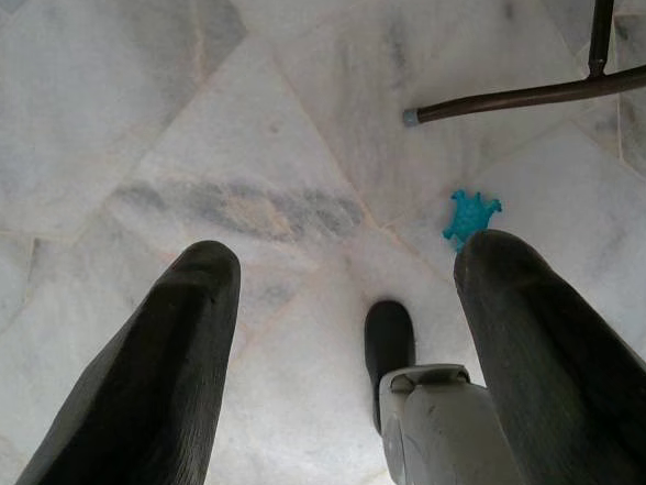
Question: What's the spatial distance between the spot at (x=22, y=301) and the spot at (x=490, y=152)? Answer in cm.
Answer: Somewhere around 74.9 cm.

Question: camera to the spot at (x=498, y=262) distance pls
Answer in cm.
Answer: The camera is 8.8 cm from the spot at (x=498, y=262).

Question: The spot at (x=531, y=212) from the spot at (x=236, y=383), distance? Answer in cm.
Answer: Around 49.5 cm.

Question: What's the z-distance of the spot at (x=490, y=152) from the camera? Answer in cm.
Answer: About 65.7 cm from the camera.

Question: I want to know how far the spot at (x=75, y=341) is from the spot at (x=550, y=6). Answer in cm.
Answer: The distance is about 87.3 cm.

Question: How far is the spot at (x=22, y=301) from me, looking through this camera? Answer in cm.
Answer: About 71.5 cm.

